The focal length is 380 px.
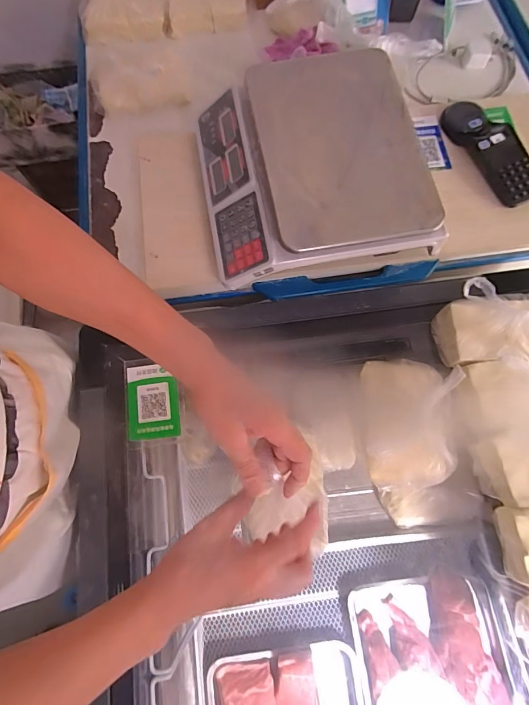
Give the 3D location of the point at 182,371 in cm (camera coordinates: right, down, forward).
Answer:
(-8.1, 1.8, 36.3)

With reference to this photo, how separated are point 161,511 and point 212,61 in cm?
87.4

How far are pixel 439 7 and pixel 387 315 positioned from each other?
2.302 feet

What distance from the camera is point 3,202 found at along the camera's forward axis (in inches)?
11.87

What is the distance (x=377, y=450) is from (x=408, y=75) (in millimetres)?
718

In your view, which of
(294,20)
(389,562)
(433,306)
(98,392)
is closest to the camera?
(98,392)

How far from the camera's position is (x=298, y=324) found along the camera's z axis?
0.65 meters

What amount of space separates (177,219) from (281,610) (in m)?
0.83

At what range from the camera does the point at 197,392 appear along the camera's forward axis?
36.4cm

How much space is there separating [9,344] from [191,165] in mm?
411

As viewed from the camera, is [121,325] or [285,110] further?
[285,110]

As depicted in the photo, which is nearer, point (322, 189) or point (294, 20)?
point (322, 189)

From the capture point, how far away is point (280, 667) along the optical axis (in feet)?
2.40

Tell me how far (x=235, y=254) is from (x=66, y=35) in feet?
2.63

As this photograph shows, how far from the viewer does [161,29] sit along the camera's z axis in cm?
75.2

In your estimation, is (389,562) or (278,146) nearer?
(278,146)

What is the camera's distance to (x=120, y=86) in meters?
0.66

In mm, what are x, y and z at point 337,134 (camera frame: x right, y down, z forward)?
(105, -325, 569)

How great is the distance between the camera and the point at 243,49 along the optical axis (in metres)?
0.77

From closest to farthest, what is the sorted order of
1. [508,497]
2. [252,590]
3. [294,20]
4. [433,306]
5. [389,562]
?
[252,590] < [508,497] < [433,306] < [294,20] < [389,562]

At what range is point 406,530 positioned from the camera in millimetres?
728

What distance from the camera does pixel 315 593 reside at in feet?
2.75

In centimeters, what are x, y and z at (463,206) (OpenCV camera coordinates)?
(33.2, -24.6, 65.9)
